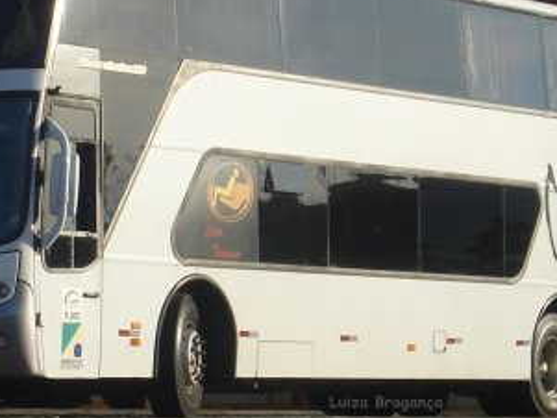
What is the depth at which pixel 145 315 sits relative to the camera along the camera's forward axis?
16.4m

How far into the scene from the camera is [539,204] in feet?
69.5

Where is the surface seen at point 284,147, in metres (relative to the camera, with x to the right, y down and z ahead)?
(0.05, -0.55, 18.03)

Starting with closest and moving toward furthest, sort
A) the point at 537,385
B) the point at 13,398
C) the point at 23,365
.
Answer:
the point at 23,365
the point at 13,398
the point at 537,385

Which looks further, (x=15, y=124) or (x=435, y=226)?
(x=435, y=226)

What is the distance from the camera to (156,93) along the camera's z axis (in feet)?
54.7

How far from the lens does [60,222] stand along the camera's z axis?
608 inches

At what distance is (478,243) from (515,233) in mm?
666

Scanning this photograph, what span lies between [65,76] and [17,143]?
27.0 inches

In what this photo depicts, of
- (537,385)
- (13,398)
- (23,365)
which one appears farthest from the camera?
(537,385)

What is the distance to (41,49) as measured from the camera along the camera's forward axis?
15.6m

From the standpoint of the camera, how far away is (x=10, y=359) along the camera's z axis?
50.2ft

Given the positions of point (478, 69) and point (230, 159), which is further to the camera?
point (478, 69)

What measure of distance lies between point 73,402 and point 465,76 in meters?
5.49

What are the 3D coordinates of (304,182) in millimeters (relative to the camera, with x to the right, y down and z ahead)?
(231, -240, 18259)

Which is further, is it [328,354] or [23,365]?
[328,354]

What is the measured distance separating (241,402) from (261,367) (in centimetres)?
1189

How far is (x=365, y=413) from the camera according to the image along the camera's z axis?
2159cm

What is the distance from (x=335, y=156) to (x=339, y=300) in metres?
1.31

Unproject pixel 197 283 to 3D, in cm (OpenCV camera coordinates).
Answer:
(-68, 63, 1712)

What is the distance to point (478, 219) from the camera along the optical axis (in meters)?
20.3

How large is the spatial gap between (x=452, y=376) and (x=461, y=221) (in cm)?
152

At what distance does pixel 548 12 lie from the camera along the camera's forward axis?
21842 mm
